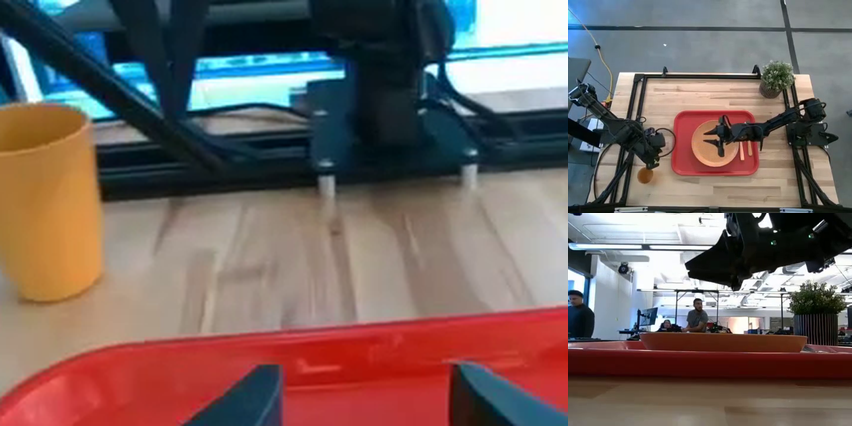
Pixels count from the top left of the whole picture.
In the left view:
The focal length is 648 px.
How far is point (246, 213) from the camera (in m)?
0.472
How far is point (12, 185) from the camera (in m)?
0.356
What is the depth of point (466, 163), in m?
0.468
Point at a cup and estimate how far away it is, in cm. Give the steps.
Position in the image: (31, 197)
Edge pixels: (1, 105), (87, 290)
Apparent size = √((87 - 1)² + (290 - 105)²) = 204 px
Actual size ≈ 12.2 cm
Distance from the camera = focal length × actual size / apparent size = 648 × 12.2 / 204 = 38.8 cm
